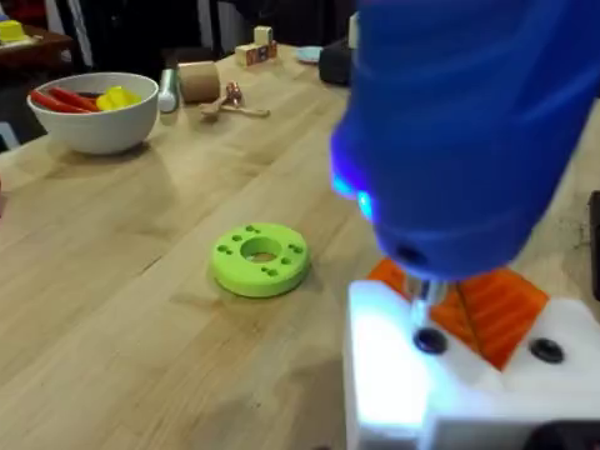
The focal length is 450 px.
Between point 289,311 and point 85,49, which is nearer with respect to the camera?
point 289,311

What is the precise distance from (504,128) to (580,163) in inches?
25.36

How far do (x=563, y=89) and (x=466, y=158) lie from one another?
0.059 ft

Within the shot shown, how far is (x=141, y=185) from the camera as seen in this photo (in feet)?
1.797

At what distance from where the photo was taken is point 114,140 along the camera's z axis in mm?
575

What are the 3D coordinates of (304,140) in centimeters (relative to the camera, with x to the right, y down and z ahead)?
(0.7, -12.0, 65.0)

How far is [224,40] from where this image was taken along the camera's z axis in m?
4.323

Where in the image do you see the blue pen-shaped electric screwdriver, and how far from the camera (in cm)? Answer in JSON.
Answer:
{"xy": [469, 125], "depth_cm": 7.4}

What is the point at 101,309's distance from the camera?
0.386 m

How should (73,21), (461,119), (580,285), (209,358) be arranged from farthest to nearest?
(73,21) > (580,285) > (209,358) > (461,119)

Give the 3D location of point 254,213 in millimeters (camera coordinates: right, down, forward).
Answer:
(-49, -13, 502)

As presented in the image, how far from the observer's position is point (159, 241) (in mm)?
460

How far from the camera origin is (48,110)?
1.909 feet

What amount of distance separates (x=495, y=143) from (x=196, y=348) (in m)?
0.319

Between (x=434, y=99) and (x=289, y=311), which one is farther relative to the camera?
(x=289, y=311)

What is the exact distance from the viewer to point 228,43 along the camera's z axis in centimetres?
432.8

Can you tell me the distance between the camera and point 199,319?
377 mm

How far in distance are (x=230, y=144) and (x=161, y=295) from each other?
0.974 ft
